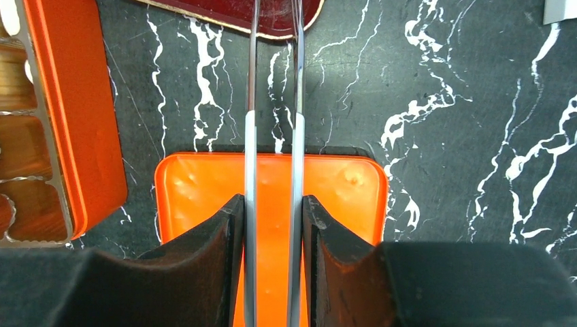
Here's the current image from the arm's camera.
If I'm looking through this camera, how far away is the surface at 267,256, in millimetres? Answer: The depth is 265 mm.
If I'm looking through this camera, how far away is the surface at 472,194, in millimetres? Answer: The depth is 246 mm.
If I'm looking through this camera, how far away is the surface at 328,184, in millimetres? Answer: The depth is 243 mm.
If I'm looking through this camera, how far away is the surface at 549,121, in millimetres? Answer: The depth is 228 mm.
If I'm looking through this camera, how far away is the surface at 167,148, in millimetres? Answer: The depth is 244 mm.
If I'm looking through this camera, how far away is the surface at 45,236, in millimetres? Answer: The depth is 201 mm.
